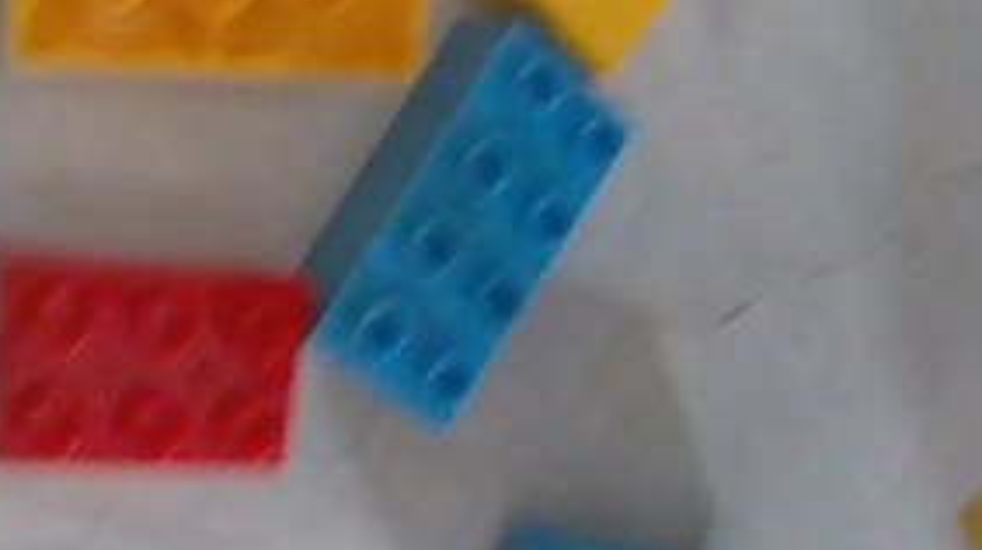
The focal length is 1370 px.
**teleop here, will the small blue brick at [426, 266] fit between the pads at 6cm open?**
yes

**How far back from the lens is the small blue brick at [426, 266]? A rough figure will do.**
22cm

